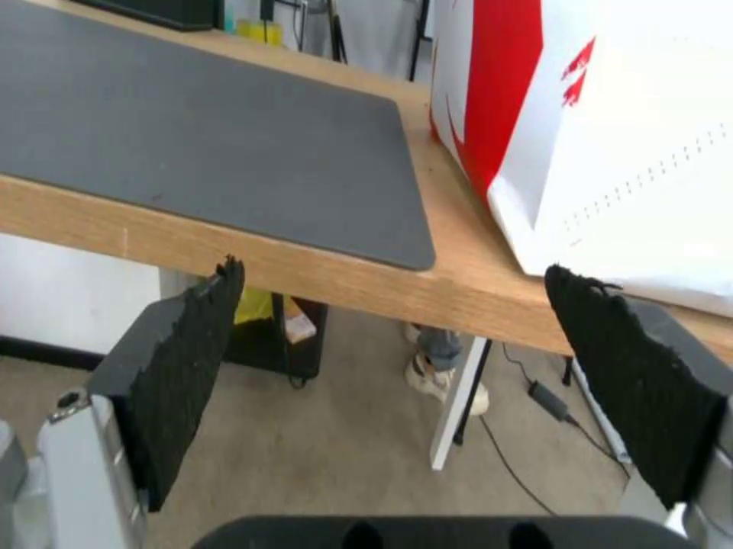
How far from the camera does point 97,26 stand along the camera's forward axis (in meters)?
0.488

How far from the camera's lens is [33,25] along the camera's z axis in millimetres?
413

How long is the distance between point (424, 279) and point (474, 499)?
40.53 inches

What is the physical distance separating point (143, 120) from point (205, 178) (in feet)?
0.311

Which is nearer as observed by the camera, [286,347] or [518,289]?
[518,289]

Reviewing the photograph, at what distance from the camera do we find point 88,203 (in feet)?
0.606

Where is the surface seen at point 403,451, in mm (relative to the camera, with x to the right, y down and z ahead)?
(114, 404, 1108)

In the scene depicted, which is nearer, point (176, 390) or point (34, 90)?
point (176, 390)

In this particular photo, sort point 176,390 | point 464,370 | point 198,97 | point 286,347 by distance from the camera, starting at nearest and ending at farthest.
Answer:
point 176,390 < point 198,97 < point 464,370 < point 286,347

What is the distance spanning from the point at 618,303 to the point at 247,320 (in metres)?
1.308

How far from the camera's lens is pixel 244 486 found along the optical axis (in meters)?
0.935

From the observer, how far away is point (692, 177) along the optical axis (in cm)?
17.7

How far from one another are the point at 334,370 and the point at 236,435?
366 mm

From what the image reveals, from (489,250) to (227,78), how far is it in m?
0.344

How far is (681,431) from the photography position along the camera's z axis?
78 millimetres

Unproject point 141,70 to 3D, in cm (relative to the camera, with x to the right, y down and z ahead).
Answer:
(-22.5, -15.2, 36.9)

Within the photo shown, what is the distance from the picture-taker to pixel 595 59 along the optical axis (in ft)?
0.562

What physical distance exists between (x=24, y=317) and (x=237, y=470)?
2.278 feet

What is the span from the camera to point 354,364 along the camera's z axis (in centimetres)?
131.7

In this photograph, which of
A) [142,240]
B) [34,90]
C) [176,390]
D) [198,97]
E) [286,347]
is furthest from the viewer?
[286,347]

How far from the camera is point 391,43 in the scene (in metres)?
2.705

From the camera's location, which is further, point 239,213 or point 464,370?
point 464,370

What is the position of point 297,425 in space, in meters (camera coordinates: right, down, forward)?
(-0.202, 0.341, 1.091)
